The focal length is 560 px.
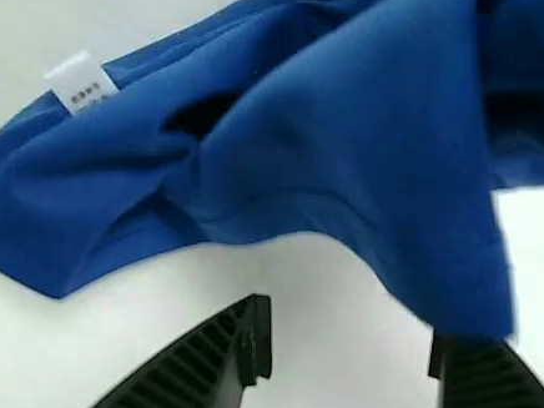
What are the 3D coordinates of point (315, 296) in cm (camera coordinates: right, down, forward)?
(1.8, 3.8, 22.9)

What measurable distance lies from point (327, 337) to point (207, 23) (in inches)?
5.17

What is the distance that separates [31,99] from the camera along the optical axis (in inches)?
8.40

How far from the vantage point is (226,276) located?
0.228m

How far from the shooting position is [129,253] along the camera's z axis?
0.214 metres

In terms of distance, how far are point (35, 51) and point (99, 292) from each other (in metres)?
0.093

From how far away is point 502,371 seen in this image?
0.321ft

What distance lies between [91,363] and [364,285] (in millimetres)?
119

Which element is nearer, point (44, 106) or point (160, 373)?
point (160, 373)

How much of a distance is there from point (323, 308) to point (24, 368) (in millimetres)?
128

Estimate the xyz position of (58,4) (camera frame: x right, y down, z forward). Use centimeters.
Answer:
(-7.5, -7.0, 20.6)

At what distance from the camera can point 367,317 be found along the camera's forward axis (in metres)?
0.231

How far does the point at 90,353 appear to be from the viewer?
9.28 inches

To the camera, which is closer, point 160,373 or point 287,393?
point 160,373

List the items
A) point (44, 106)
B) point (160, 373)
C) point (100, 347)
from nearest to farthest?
1. point (160, 373)
2. point (44, 106)
3. point (100, 347)

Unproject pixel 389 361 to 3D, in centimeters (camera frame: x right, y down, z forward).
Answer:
(5.0, 6.7, 23.5)

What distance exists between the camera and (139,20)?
20.7 centimetres

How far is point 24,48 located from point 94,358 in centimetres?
12.4

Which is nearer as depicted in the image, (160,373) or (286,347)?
(160,373)

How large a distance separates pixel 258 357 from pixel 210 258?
103 mm

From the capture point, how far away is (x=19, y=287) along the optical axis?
22.9 cm

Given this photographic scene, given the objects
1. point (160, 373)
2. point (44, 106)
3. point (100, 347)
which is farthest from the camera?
point (100, 347)

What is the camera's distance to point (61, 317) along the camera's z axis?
0.761 ft
